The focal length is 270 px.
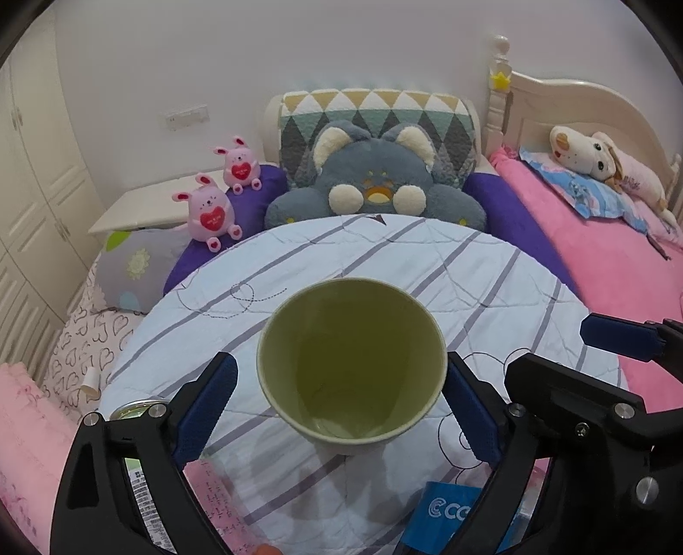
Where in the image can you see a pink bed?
(622, 256)

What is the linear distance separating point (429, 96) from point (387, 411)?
956 millimetres

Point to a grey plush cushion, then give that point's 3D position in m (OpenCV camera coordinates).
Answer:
[375, 191], at (0.093, -0.237, 0.701)

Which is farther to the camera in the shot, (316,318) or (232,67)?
(232,67)

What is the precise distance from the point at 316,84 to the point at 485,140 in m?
0.68

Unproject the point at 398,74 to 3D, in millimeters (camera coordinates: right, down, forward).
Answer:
(213, -736, 743)

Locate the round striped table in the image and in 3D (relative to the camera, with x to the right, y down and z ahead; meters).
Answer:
[385, 264], at (0.045, -0.013, 0.270)

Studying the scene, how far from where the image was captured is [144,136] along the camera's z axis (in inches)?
35.88

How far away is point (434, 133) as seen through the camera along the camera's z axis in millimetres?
726

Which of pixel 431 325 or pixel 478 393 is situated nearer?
pixel 478 393

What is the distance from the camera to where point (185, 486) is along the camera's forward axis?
0.131 ft

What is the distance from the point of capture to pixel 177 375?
0.622ft

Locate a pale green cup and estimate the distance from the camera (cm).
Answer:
(352,367), 16.3 cm

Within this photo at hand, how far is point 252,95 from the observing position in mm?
826

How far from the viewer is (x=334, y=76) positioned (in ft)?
2.52

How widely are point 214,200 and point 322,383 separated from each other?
18.68 inches

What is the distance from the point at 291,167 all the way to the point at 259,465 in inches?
33.16

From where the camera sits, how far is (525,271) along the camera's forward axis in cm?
25.3

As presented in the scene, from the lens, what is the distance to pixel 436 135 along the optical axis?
28.64 inches

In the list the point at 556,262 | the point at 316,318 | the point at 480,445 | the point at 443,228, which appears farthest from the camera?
the point at 556,262

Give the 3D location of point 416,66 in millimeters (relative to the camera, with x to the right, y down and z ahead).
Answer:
(274, -760, 706)
